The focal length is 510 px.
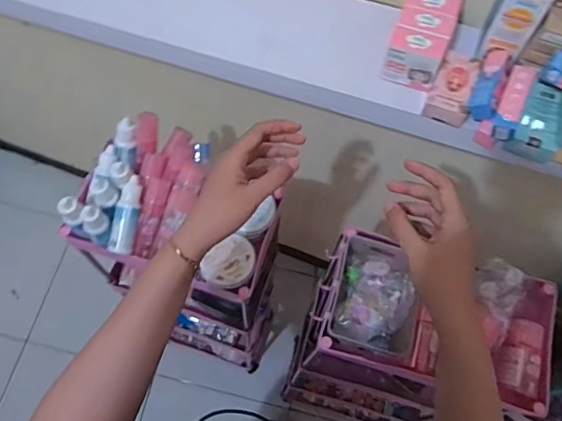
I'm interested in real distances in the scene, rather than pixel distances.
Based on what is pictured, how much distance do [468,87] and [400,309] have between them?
32.0 centimetres

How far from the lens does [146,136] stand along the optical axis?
750mm

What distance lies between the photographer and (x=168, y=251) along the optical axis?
46.3 cm

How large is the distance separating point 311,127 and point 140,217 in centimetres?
43.4

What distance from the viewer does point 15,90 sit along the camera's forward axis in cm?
166.5

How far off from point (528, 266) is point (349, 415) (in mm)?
622

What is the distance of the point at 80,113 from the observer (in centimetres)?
177.2

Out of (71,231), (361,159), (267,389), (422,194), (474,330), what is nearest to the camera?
(474,330)

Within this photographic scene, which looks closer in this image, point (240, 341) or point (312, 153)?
point (312, 153)

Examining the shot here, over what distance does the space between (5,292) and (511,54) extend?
149.1cm

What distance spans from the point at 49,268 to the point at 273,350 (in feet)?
2.366

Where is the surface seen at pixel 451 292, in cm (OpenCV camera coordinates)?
(14.8, 7.1, 45.5)

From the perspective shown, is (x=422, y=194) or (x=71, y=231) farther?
(x=71, y=231)

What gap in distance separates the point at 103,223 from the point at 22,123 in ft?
4.008

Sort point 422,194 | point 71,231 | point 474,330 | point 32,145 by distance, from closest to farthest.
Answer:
point 474,330 → point 422,194 → point 71,231 → point 32,145

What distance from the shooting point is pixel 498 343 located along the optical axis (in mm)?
704

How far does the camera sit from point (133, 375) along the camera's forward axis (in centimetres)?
46.3

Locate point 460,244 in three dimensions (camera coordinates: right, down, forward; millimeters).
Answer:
(157, 29, 457)

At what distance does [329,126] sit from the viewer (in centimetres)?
101.3

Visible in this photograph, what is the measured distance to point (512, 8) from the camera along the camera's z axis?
54.0 cm

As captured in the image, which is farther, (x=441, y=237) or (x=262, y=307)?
(x=262, y=307)

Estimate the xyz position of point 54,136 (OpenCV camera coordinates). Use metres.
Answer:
(-0.798, -0.261, 1.764)

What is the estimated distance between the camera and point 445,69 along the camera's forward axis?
59.7cm
